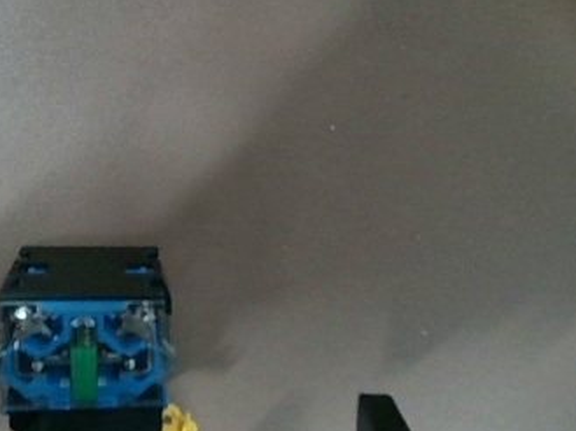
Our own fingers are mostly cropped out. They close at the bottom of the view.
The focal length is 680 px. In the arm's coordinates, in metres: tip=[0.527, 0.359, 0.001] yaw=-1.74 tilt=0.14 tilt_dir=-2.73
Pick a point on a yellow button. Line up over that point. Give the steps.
Yellow button: pixel (81, 416)
Where the gripper would land: (169, 410)
Gap right in the picture ≈ -0.019 m
Gap up in the picture ≈ 0.014 m
Picture right, in the arm's axes = (cos(yaw), sin(yaw)) = (cos(-1.74), sin(-1.74)) = (-0.168, -0.986)
Picture up, in the arm's axes = (-sin(yaw), cos(yaw)) = (0.986, -0.168)
Move = gap right * picture right + gap up * picture up = -0.019 * (-0.168, -0.986) + 0.014 * (0.986, -0.168) = (0.017, 0.016) m
Target = tip + move = (0.527, 0.359) + (0.017, 0.016) = (0.544, 0.375) m
Length of the move = sqrt(0.017^2 + 0.016^2) = 0.023 m
Lined up to begin with (within 0.02 m)? 0.023 >= 0.02, so no
